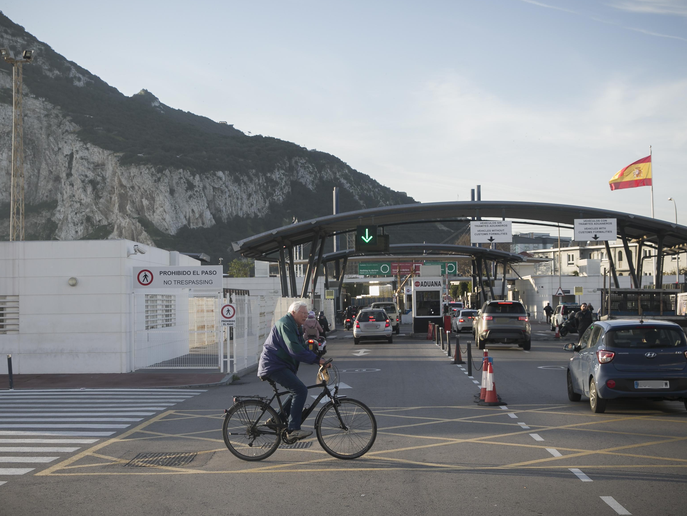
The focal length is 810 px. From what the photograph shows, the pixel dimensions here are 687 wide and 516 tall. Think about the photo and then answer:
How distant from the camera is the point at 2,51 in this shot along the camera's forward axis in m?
41.9

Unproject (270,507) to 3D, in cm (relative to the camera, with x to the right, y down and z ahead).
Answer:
(-65, 222, 718)

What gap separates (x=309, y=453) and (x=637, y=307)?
2660 centimetres

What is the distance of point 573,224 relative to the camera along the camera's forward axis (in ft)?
153

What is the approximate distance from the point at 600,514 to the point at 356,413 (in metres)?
3.18

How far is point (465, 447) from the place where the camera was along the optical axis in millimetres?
10173

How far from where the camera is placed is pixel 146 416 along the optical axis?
13.8m

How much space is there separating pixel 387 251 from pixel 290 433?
128ft

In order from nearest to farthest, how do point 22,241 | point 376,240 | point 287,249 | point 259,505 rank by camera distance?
point 259,505 < point 22,241 < point 376,240 < point 287,249

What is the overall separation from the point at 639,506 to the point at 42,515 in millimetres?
5212

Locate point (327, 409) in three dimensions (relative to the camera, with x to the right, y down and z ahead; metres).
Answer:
(-0.19, 1.75, 9.30)

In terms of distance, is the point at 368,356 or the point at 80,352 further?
the point at 368,356

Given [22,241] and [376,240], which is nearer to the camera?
[22,241]

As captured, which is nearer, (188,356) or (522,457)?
(522,457)

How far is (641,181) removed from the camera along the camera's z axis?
4805 centimetres

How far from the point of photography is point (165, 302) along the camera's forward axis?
91.0 feet

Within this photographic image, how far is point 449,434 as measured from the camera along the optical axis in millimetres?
11211

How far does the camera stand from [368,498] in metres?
7.45

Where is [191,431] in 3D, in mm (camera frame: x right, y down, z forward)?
(-2264, 2578, 11942)

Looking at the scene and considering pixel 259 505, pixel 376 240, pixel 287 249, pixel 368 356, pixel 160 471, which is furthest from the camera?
pixel 287 249

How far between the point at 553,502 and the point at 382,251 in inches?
1484

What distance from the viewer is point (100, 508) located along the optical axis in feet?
23.6

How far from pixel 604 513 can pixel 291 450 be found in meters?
4.38
